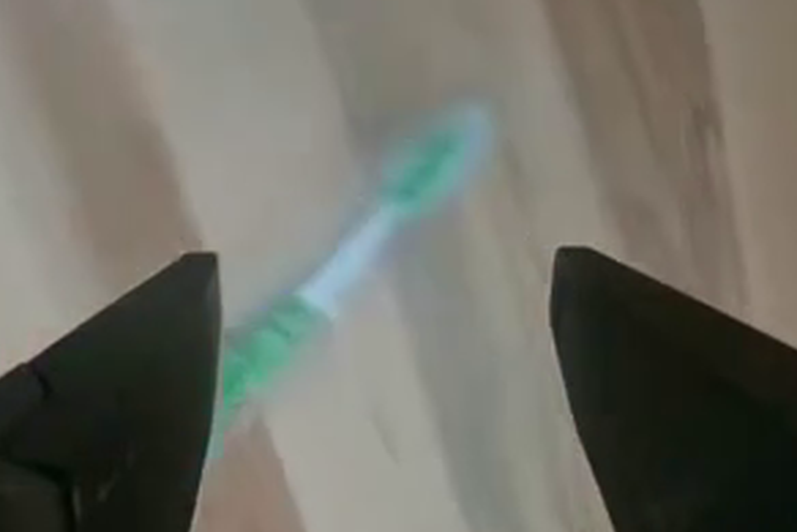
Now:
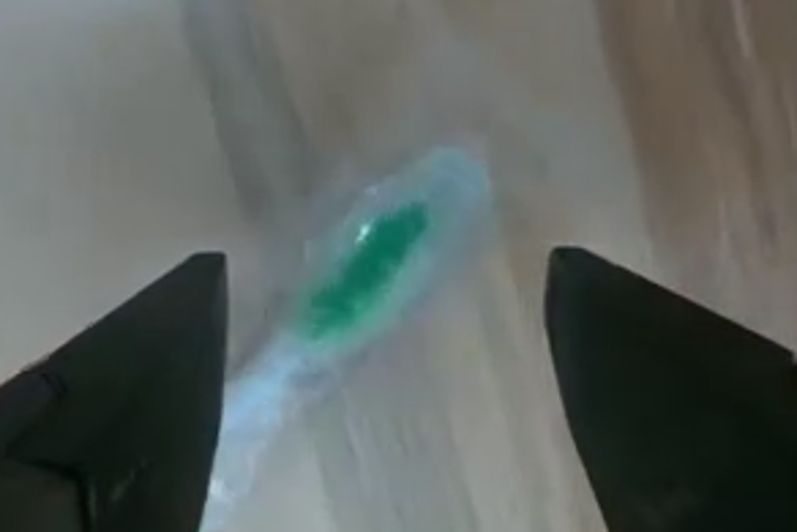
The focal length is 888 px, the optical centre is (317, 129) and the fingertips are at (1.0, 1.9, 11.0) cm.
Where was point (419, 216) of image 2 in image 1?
[451, 143]
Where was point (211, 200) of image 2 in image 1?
[331, 128]
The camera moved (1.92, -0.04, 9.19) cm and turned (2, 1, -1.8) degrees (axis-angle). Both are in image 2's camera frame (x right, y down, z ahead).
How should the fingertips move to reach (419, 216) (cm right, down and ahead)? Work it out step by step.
In image 1: (451, 143)
Lens distortion: small
Corrected for the turn = (451, 143) rotated by (-2, -1, 1.8) degrees = (434, 178)
Disparity in y = 178 − 216 = -38 px
Pixels from centre = 178 − 129 = 49 px
Depth = (focal length × move down − pixels from centre × move ahead) / disparity = (888 × (-0.04) − 49 × 9.19) / (-38) = (-35.52 − 450.31) / (-38) = -485.83 / (-38) = 12.8 cm
Right of the camera = (x − centre x) × depth / focal length = (419 − 317) × 12.8 / 888 = 1.5 cm
Down from the camera = (y − centre y) × depth / focal length = (216 − 129) × 12.8 / 888 = 1.3 cm
Offset = (right, down, depth) − fingertips = (1.5, 1.3, 12.8) − (1.0, 1.9, 11.0) = (0.5, -0.6, 1.8) cm
Would the fingertips close on that exact spot? no
